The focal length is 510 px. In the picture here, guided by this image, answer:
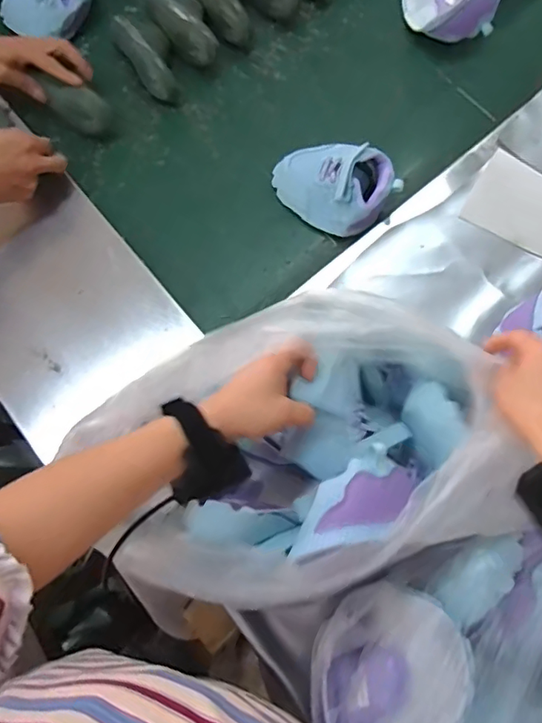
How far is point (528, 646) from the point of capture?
0.393 m

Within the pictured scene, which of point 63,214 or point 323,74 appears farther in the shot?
point 323,74

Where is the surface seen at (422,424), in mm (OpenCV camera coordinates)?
(144, 60, 489)

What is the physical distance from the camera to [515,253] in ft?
2.167

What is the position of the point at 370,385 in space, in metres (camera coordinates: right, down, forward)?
(0.109, 0.026, 0.561)

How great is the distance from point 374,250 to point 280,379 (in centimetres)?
31.2

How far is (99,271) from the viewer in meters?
0.659

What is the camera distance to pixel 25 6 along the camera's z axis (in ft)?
2.598

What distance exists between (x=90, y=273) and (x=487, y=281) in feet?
1.691

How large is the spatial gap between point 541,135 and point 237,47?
1.530ft

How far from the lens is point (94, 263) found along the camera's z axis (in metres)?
0.665

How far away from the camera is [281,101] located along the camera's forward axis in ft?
2.497

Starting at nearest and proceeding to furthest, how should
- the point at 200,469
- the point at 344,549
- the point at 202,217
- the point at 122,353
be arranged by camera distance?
the point at 344,549 → the point at 200,469 → the point at 122,353 → the point at 202,217

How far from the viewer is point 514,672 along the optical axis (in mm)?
383

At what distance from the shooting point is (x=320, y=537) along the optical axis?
0.393 metres

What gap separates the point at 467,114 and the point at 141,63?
1.571 ft

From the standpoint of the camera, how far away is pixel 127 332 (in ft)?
2.117

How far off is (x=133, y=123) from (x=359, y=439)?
1.886 ft

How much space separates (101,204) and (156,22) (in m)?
0.317

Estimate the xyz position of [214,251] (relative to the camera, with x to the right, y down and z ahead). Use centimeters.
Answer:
(-7.8, -15.3, 70.0)

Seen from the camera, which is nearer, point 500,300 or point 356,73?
point 500,300

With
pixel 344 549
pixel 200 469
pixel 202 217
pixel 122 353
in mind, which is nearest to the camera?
pixel 344 549

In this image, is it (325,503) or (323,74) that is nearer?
(325,503)
